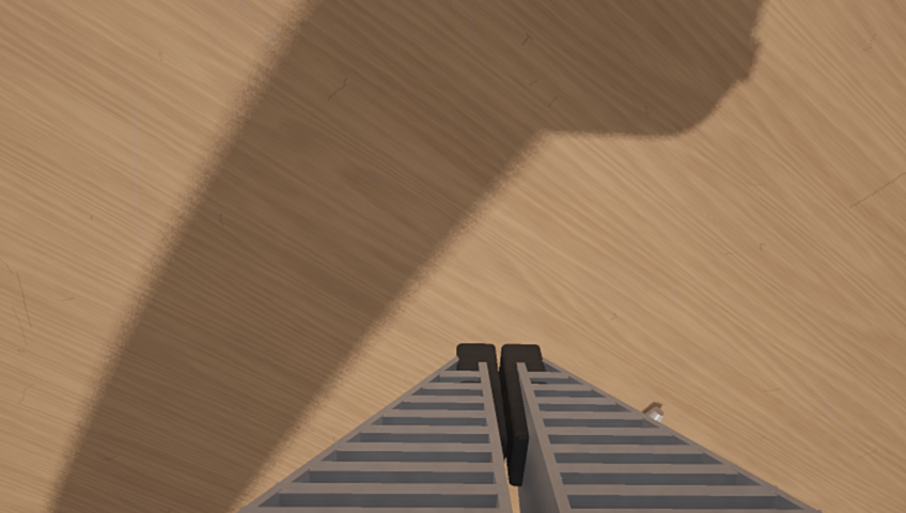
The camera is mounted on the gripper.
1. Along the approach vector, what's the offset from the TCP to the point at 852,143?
I'd say 9.6 cm.
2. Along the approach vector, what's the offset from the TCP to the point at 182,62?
I'd say 10.1 cm.
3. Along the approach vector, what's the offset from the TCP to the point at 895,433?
I'd say 9.6 cm.
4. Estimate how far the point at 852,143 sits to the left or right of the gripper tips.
My estimate is 13.1 cm to the right.
